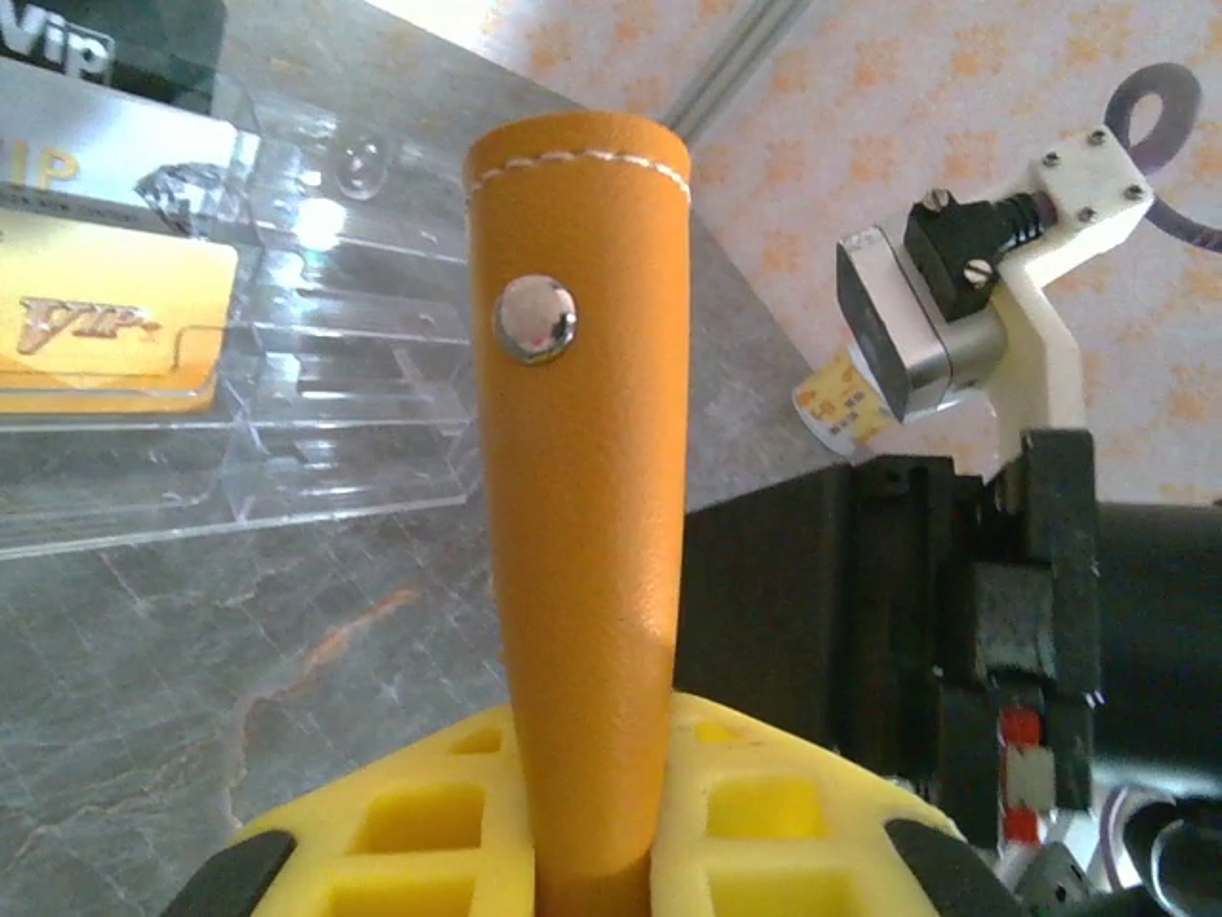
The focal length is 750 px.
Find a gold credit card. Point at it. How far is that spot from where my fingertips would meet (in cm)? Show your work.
Where the fingertips would meet: at (611, 738), depth ≈ 9.4 cm
Gold credit card: at (111, 314), depth ≈ 20.6 cm
Ahead = object depth - fingertip depth = 20.6 - 9.4 = 11.2 cm
Right of the fingertips ≈ -13.7 cm
Down from the fingertips ≈ -7.5 cm
Total distance = √(ahead² + right² + down²) = √(11.2² + (-13.7)² + (-7.5)²) = 19.2 cm
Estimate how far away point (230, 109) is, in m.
0.226
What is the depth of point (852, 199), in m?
0.754
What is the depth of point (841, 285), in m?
0.188
